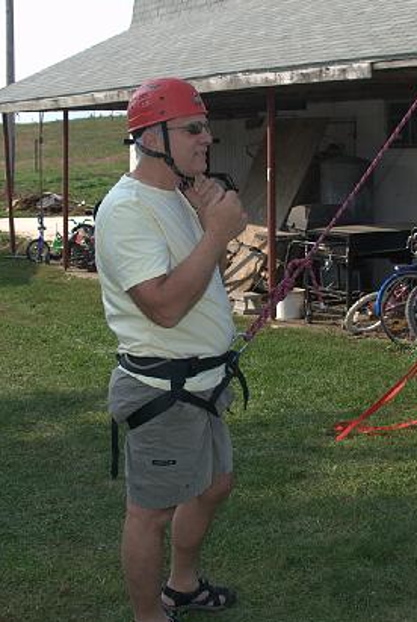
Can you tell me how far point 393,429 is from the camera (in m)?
6.51

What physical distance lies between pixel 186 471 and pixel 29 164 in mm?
46914

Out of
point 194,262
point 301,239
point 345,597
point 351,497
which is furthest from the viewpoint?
point 301,239

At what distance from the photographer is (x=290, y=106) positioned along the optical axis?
15.4 metres

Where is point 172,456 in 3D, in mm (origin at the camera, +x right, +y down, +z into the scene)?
(-117, 481, 3484)

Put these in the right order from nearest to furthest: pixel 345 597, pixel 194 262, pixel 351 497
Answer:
1. pixel 194 262
2. pixel 345 597
3. pixel 351 497

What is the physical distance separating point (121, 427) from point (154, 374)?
10.7ft

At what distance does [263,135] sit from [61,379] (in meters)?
8.12

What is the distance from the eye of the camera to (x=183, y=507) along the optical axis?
12.5 feet

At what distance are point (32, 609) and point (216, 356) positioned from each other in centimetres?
144

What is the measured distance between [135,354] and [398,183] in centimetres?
1053

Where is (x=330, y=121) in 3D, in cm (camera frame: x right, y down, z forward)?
(171, -265, 1432)

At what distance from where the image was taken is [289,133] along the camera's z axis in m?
14.6

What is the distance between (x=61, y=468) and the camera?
6.00 meters

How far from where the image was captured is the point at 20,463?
6119 mm

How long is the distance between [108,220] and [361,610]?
190 centimetres

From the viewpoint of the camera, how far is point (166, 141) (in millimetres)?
3338

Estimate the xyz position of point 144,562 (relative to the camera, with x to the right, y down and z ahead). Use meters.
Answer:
(-0.22, 0.85, 3.56)

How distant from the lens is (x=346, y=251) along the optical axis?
11.4 metres

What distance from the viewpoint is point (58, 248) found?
57.5 feet

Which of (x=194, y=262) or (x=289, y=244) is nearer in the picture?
(x=194, y=262)

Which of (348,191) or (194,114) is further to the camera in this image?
(348,191)
